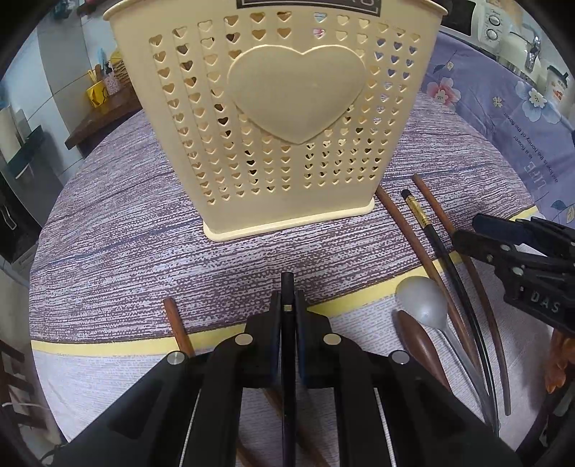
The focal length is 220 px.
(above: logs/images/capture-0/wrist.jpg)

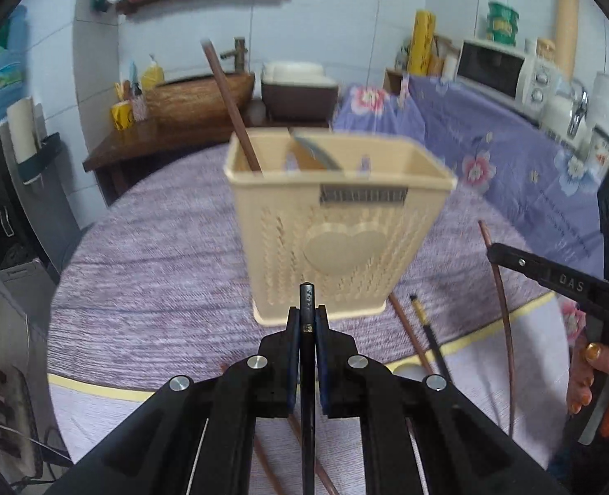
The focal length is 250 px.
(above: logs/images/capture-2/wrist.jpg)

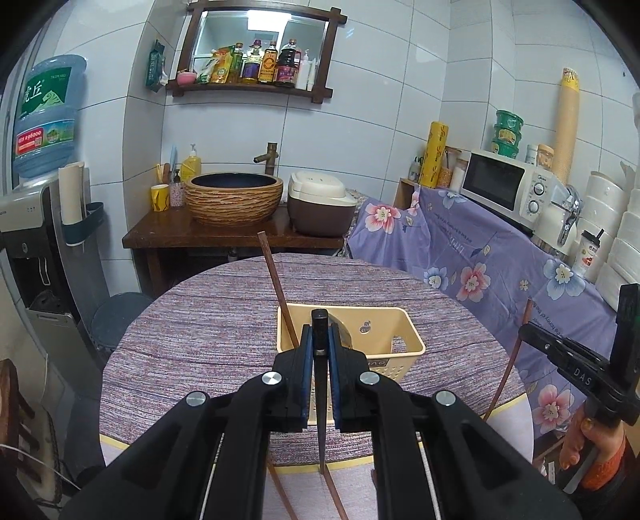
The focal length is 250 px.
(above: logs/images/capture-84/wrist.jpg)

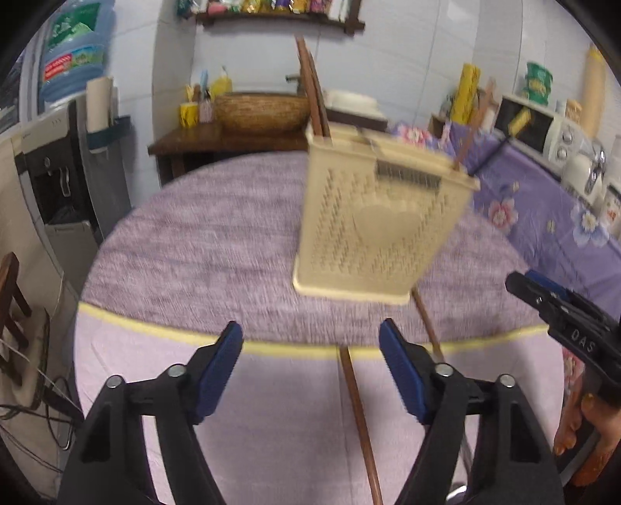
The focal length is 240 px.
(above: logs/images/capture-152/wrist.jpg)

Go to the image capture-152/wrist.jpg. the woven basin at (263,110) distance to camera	63.5 centimetres
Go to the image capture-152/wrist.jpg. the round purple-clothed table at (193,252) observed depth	26.5 centimetres
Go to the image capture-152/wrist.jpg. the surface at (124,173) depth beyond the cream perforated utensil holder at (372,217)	50.8 centimetres
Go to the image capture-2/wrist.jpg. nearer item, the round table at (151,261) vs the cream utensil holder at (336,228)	the cream utensil holder
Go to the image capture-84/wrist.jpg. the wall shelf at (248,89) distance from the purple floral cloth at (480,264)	120.5 centimetres
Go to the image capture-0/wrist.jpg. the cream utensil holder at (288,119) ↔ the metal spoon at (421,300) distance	13.4 centimetres
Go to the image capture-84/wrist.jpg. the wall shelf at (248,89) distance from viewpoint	83.9 centimetres
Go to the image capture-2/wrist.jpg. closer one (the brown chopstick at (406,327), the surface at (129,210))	the brown chopstick at (406,327)
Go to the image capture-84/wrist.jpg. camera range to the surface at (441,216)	101.5 centimetres
